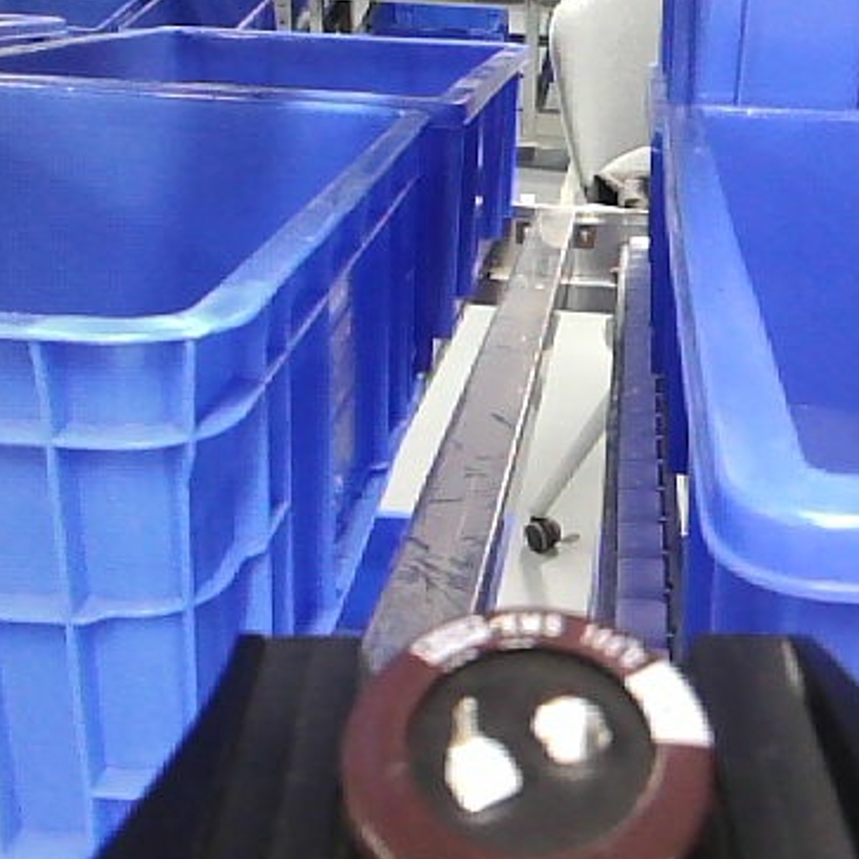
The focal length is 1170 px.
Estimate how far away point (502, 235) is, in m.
0.993
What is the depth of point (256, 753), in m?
0.089
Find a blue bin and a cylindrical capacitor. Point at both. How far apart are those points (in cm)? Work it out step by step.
Blue bin: at (88, 332), depth ≈ 25.8 cm
Cylindrical capacitor: at (531, 753), depth ≈ 8.7 cm
Offset across the image ≈ 10.5 cm
Depth offset = 25.8 - 8.7 = 17.1 cm
Straight-line distance = √(offset across the image² + depth offset²) = √(10.5² + 17.1²) = 20.1 cm
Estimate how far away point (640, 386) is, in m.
0.705
